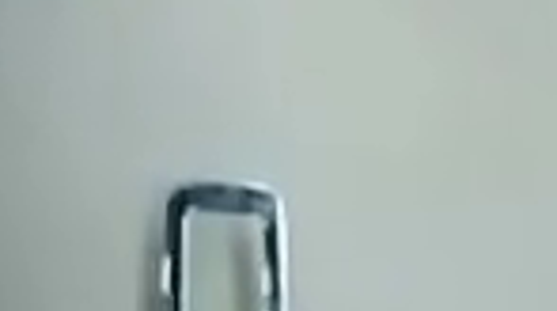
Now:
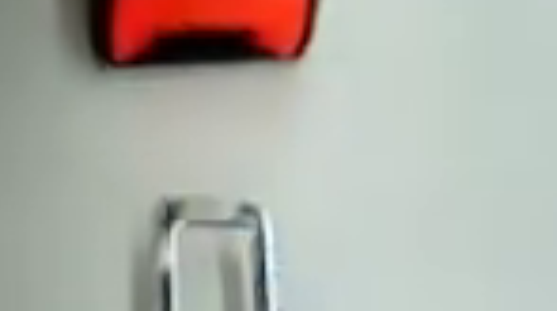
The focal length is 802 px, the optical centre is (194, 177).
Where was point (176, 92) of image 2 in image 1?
out of view
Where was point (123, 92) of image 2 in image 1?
out of view
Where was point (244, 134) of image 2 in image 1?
out of view
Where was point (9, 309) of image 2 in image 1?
out of view
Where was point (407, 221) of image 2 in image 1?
out of view
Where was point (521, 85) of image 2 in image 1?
out of view
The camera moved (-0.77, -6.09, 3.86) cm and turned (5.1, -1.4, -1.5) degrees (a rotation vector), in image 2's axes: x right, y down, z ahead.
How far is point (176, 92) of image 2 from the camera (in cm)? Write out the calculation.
Same point in image 1: out of view, so can't triangulate
Estimated depth ≈ 18.5 cm
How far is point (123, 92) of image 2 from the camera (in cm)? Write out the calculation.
Same point in image 1: out of view, so can't triangulate
Estimated depth ≈ 18.4 cm
